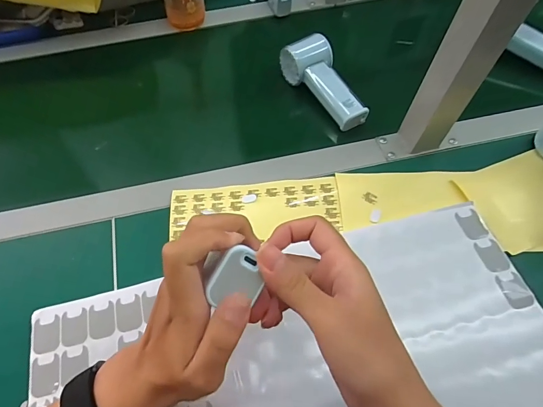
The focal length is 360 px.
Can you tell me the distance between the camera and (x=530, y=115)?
0.49 metres

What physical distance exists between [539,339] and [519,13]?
0.28 m

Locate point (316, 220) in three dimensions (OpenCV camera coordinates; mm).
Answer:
(30, 12, 245)

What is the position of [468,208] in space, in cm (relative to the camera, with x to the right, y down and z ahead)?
(21.3, 0.6, 40.9)

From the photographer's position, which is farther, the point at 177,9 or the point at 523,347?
the point at 177,9

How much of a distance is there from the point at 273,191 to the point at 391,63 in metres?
0.50

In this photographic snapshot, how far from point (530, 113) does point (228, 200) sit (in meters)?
0.41

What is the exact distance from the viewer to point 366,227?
0.41 meters

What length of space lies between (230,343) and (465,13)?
34.9 centimetres

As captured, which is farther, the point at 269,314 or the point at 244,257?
the point at 269,314

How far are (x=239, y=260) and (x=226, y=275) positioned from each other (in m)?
0.01

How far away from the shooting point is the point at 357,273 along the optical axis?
0.717ft

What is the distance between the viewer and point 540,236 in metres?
0.41

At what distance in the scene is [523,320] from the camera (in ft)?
1.15

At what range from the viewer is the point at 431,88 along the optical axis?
1.327ft

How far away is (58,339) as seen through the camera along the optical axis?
325 mm

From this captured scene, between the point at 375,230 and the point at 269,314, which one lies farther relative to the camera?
the point at 375,230

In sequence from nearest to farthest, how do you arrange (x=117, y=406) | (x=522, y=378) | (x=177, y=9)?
1. (x=117, y=406)
2. (x=522, y=378)
3. (x=177, y=9)

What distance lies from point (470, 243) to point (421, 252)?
0.05 meters

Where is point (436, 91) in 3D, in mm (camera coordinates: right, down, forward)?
(174, -120, 398)

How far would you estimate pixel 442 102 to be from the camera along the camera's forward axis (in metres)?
0.40

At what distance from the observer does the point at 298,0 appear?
25.02 inches

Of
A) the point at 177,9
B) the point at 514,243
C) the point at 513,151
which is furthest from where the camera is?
the point at 177,9
